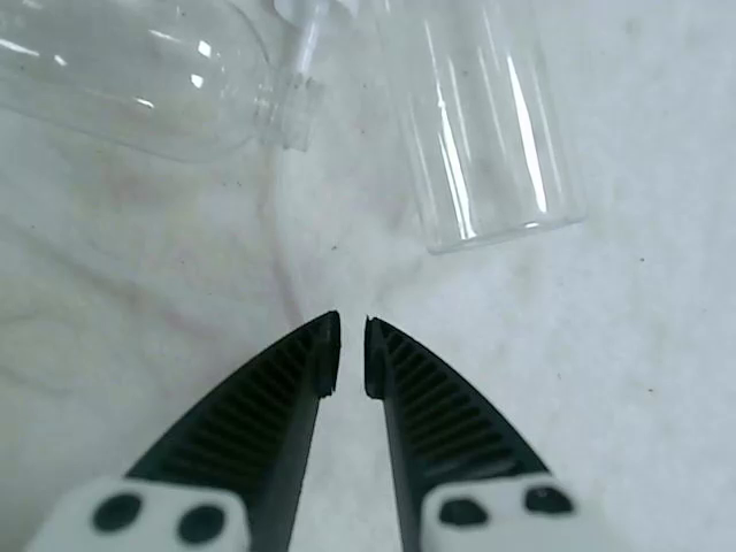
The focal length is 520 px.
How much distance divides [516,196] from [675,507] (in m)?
0.12

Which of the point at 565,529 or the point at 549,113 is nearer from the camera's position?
the point at 565,529

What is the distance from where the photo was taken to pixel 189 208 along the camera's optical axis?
0.536ft

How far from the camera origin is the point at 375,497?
16.7cm

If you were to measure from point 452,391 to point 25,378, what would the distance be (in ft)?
0.44

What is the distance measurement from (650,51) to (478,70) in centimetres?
6.1

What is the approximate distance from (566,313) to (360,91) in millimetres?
100

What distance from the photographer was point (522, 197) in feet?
0.56

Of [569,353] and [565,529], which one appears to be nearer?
[565,529]

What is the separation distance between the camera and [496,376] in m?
0.17

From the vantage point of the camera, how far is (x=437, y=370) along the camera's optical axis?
114 mm

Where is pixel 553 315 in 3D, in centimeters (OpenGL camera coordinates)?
(5.8, -1.3, -17.2)

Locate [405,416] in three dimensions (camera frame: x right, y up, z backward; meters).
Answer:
(0.005, -0.027, -0.100)

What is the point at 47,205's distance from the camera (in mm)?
160

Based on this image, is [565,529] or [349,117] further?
[349,117]

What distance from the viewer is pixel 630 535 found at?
0.17 meters

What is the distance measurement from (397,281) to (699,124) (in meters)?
0.12

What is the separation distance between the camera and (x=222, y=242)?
0.16 metres

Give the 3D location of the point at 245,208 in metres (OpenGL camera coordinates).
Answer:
(-0.043, 0.021, -0.165)

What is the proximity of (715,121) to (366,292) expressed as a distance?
13.4 cm

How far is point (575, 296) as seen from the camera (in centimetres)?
17.2
